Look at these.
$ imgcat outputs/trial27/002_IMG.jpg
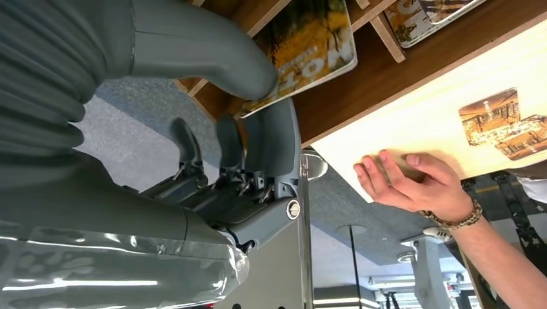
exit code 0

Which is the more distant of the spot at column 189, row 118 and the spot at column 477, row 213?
the spot at column 189, row 118
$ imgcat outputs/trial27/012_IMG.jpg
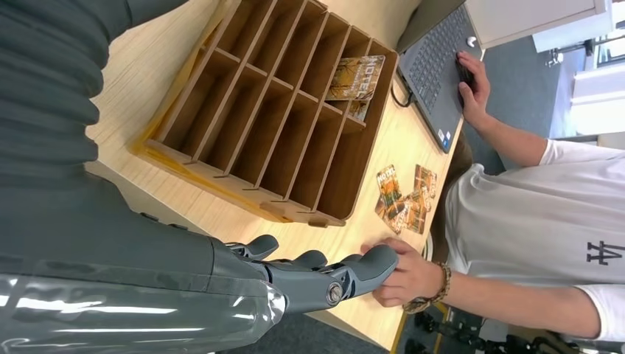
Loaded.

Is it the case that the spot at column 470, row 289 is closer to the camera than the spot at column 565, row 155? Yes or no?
yes
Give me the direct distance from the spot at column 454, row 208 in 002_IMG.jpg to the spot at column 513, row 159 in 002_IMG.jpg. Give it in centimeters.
~12.6 cm
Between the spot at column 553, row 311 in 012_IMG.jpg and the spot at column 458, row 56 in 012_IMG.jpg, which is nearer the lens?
the spot at column 553, row 311 in 012_IMG.jpg
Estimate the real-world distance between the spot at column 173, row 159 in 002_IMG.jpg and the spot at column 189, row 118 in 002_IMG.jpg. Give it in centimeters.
~39.4 cm
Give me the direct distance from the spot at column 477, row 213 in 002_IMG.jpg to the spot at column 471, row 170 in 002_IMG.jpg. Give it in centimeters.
~7.6 cm
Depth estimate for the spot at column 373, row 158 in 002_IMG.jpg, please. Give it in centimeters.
~42.6 cm
